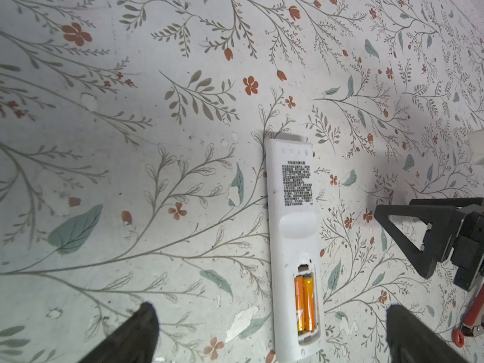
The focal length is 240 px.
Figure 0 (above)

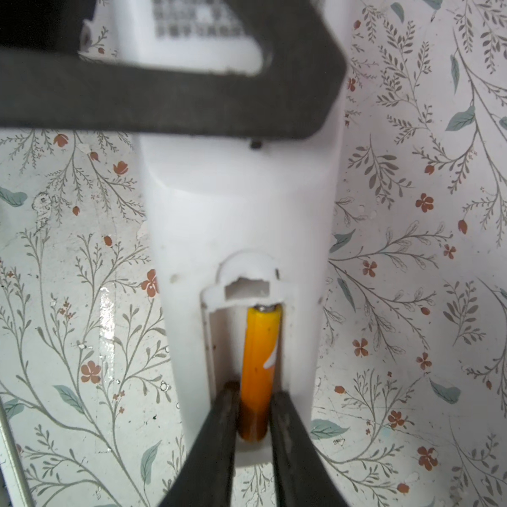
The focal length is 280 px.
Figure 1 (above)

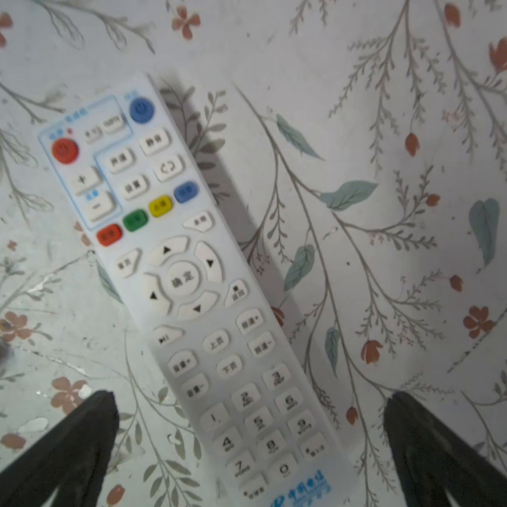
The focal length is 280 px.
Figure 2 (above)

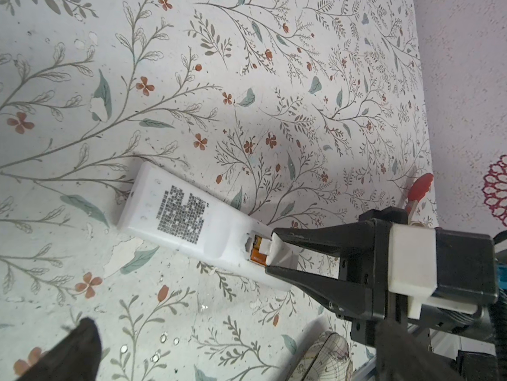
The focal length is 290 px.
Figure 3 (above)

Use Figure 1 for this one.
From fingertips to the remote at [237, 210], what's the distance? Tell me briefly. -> My estimate: 66 mm.
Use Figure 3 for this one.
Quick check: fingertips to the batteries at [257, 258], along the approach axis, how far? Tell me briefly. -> Close to 137 mm.
